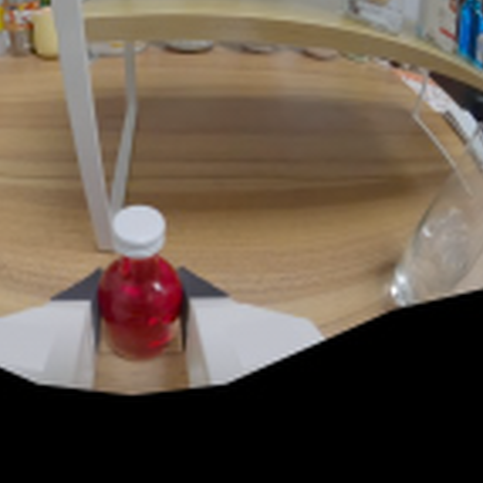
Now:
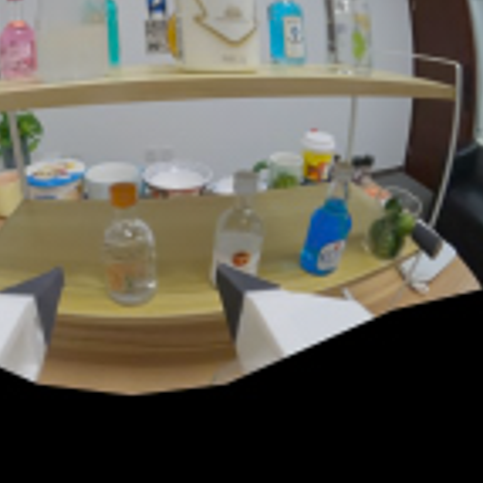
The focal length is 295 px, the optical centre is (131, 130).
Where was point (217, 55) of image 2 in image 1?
out of view
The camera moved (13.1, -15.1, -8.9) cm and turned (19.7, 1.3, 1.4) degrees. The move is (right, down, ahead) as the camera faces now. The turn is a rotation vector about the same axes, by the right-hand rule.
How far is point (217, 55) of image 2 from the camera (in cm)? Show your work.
In image 1: out of view, so can't triangulate
Depth: about 15.6 cm
